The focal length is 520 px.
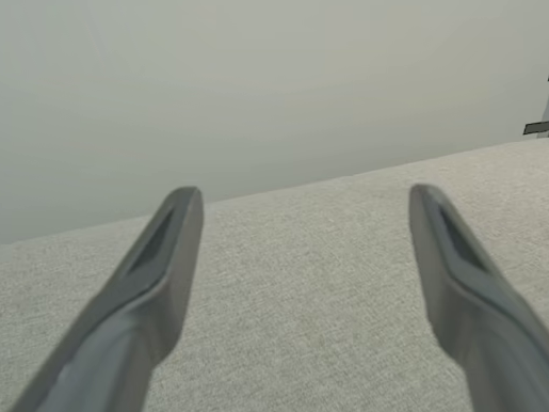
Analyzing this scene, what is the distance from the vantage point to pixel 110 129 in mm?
542

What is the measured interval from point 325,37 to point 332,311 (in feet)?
1.248

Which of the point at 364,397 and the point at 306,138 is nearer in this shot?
the point at 364,397

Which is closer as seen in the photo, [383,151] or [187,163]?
[187,163]

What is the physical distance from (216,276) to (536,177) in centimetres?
33.2

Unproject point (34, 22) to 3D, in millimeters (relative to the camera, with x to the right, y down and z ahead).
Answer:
(-219, -167, 464)

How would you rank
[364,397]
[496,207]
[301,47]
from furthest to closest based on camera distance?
[301,47], [496,207], [364,397]

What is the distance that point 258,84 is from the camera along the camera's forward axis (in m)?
0.580

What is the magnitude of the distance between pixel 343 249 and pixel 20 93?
34.8cm

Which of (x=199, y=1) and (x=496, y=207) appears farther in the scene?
(x=199, y=1)

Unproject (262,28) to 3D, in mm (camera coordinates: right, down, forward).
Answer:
(-13, -191, 548)

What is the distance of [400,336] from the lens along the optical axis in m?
0.281

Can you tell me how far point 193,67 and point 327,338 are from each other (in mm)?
359

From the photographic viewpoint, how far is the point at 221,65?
21.72 inches

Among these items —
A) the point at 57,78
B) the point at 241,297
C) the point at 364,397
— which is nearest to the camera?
the point at 364,397

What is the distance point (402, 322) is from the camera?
0.952 ft

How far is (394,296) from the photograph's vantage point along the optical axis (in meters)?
0.309

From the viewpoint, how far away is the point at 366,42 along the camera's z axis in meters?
0.603

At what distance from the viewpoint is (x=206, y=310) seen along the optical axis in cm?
29.2

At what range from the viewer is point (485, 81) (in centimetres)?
70.6

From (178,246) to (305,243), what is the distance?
266mm

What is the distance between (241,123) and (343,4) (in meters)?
0.176

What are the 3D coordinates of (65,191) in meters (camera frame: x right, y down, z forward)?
(-0.223, -0.016, 0.559)
